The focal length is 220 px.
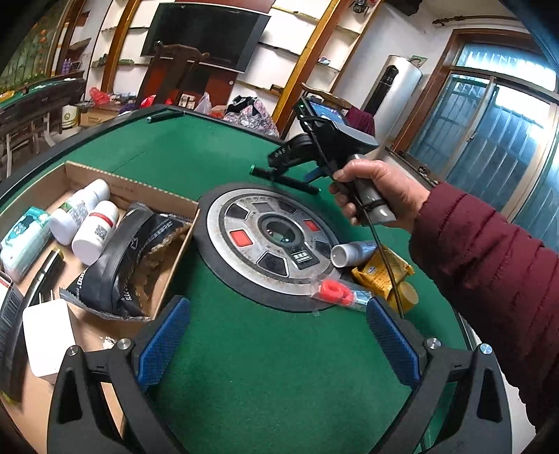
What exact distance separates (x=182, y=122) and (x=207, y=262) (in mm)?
450

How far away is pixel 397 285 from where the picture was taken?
9.47 inches

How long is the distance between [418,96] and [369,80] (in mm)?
498

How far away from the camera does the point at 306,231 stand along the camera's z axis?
30.2 cm

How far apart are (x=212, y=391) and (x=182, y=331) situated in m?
0.061

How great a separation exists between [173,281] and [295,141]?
8.41 inches

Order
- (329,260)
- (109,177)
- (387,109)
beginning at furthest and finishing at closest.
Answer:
(387,109)
(329,260)
(109,177)

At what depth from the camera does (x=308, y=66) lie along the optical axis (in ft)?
4.993

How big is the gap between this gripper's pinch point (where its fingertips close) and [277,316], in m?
0.067

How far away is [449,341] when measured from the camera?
242 millimetres

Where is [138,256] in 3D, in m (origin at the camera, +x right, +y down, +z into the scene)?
(-0.102, 0.016, 0.131)

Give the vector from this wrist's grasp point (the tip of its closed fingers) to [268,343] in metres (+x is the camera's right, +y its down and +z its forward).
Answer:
(-0.009, 0.055, 0.031)

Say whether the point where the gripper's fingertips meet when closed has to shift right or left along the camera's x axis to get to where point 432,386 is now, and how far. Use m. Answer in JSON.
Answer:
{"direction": "right", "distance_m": 0.048}

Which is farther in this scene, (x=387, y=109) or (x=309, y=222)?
(x=387, y=109)

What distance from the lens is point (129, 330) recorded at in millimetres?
115

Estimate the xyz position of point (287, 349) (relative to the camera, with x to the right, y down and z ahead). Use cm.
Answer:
(0.7, 9.7, 16.4)

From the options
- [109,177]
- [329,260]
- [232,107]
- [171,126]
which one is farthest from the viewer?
[232,107]

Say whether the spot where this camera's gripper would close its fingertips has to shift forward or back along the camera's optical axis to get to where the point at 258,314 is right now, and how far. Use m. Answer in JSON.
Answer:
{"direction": "forward", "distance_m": 0.049}

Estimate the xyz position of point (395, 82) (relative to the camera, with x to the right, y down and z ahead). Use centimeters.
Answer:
(96.9, -127.6, 125.9)

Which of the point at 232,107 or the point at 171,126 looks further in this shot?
the point at 232,107

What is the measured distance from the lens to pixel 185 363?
123 millimetres

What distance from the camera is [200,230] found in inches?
8.82

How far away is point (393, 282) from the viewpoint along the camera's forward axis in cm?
23.1

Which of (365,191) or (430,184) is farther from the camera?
(430,184)

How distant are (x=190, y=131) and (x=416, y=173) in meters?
1.630

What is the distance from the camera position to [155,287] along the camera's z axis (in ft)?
0.497

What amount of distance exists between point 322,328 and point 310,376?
0.053 m
